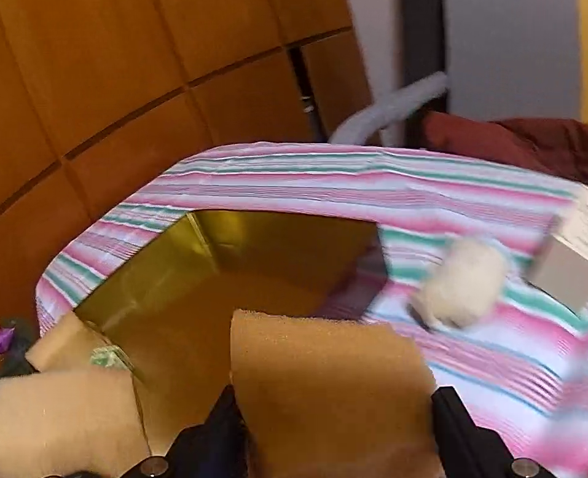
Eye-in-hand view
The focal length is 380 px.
Operator: Please compute the straight-line distance between the spot at 386,69 and the striped tablecloth at 408,183. Use cm. Number only.
Robot: 113.4
Operator: whats closer to the camera the gold box at 247,269 or the spot at 238,158
Robot: gold box at 247,269
Operator: Give a pixel on the white soft ball, and its distance along the optical axis in cm.
Robot: 463,287, 22.2 centimeters
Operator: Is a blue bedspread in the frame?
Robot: No
